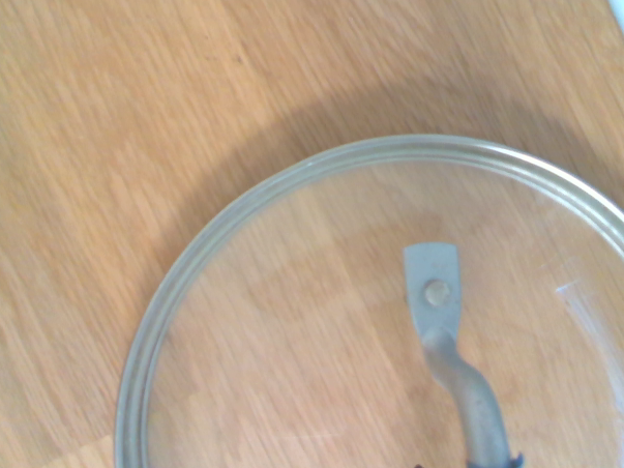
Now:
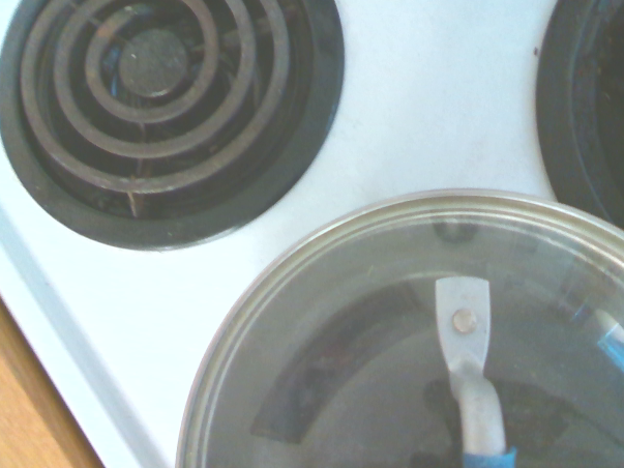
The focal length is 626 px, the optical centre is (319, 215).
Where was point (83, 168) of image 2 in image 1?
out of view
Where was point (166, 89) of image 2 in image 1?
out of view
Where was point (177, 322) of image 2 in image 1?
out of view
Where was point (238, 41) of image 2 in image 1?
out of view
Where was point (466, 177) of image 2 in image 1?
out of view
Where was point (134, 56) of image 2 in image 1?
out of view
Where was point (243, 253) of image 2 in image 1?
out of view
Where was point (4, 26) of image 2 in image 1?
out of view
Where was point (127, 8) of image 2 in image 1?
out of view
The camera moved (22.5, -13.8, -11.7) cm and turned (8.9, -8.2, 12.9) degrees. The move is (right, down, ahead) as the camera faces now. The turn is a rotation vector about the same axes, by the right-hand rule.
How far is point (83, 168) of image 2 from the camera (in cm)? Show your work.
In image 1: out of view, so can't triangulate
Estimated depth ≈ 31.0 cm
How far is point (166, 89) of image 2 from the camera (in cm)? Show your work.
In image 1: out of view, so can't triangulate
Estimated depth ≈ 31.5 cm
